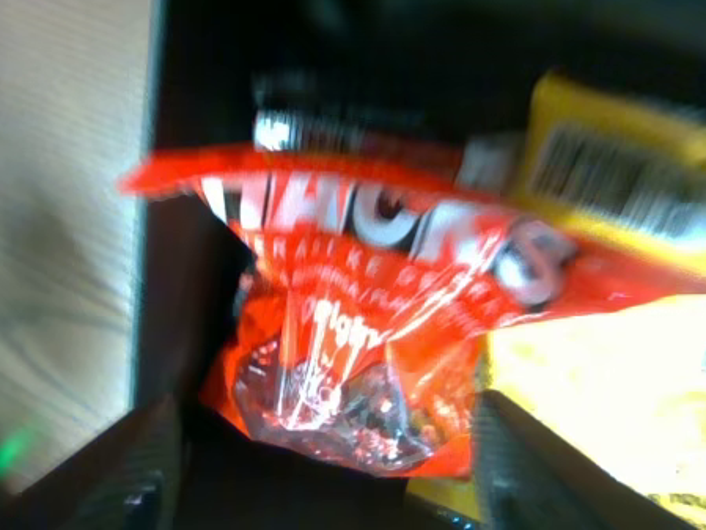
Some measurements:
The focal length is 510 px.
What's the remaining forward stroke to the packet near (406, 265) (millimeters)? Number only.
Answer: 46
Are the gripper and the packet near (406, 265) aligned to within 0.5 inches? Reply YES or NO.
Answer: NO.
